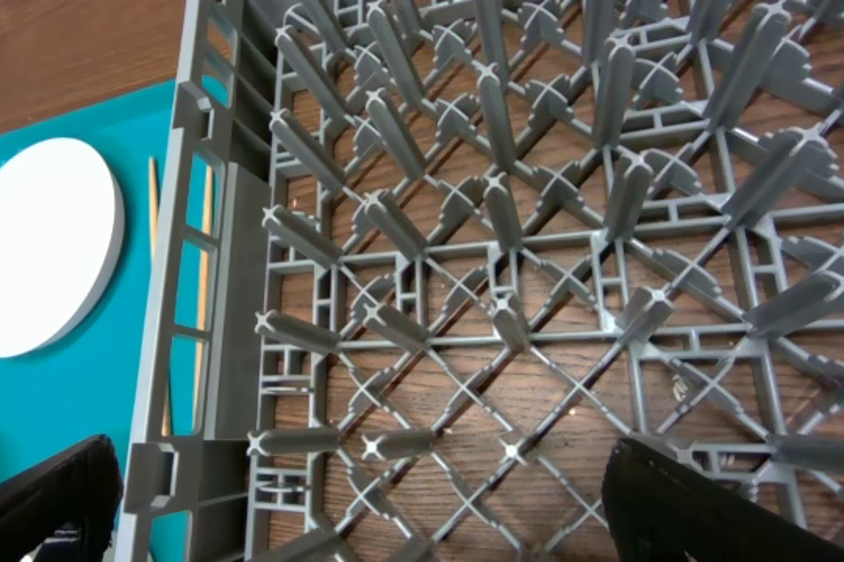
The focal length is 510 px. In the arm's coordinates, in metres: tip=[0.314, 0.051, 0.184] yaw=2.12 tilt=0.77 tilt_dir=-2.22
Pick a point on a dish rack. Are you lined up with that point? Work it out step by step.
Dish rack: at (508, 195)
Spot straight below the gripper: (481, 439)
Gap right in the picture ≈ 0.027 m
Gap up in the picture ≈ 0.100 m
Picture right, in the arm's axes = (cos(yaw), sin(yaw)) = (cos(2.12), sin(2.12)) = (-0.522, 0.853)
Picture up, in the arm's axes = (-sin(yaw), cos(yaw)) = (-0.853, -0.522)
Move = gap right · picture right + gap up · picture up = 0.027 · (-0.522, 0.853) + 0.100 · (-0.853, -0.522) = (-0.099, -0.029) m
Target = tip + move = (0.314, 0.051) + (-0.099, -0.029) = (0.215, 0.022) m
Distance to move = √((-0.099)² + (-0.029)²) = 0.103 m
Lined up (within 0.02 m)? 0.103 ≥ 0.02, so no
